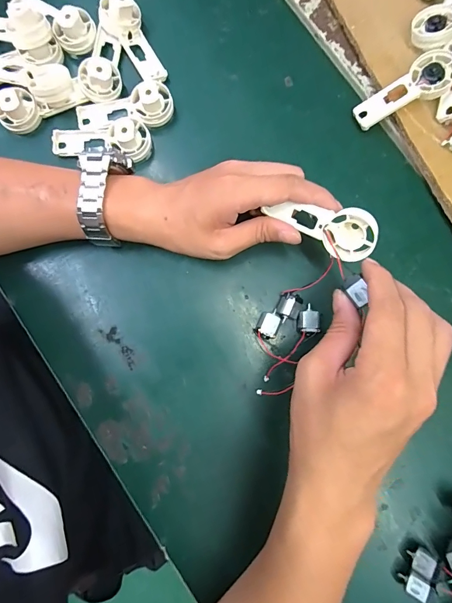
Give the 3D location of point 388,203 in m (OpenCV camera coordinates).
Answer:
(0.162, -0.098, 0.354)

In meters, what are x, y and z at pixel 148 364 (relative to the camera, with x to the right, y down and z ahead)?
(-0.073, 0.059, 0.342)

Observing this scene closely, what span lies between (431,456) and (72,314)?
1.174 ft

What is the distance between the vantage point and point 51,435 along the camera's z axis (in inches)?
14.73

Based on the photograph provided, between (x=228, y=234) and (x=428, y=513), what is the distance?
1.003 feet

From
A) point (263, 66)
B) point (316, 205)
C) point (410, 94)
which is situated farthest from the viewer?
point (263, 66)

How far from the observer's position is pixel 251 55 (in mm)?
358

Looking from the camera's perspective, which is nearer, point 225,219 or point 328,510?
point 328,510

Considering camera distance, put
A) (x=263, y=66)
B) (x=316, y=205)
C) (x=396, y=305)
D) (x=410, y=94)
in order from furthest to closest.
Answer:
1. (x=263, y=66)
2. (x=410, y=94)
3. (x=316, y=205)
4. (x=396, y=305)

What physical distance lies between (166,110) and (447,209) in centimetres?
28.3

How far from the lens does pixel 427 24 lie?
13.25 inches

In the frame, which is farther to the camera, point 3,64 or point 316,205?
point 3,64

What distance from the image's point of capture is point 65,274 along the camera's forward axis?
0.345m

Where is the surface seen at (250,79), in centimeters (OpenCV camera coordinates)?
(2.5, -22.6, 36.0)

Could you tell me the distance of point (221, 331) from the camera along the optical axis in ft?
1.128

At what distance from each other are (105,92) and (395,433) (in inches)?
14.74

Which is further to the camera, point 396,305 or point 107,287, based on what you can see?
point 107,287

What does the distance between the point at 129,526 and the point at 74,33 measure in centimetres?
52.9

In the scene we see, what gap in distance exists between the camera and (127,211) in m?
0.291

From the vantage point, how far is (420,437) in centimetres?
33.4

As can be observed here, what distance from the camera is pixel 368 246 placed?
10.80 inches

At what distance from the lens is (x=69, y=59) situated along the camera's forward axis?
1.208ft

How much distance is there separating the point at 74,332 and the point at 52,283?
0.173 feet
